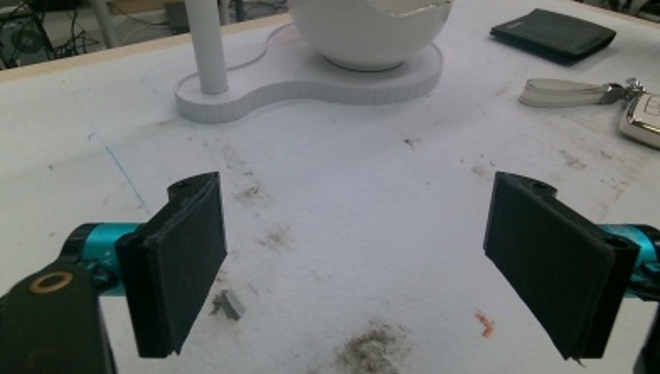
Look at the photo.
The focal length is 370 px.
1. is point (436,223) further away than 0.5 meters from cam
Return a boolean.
false
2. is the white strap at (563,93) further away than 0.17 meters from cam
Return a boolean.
true
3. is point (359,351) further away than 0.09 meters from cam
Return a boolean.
true
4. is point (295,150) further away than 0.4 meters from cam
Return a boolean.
false
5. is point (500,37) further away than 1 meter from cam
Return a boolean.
false
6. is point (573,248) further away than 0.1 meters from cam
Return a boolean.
false
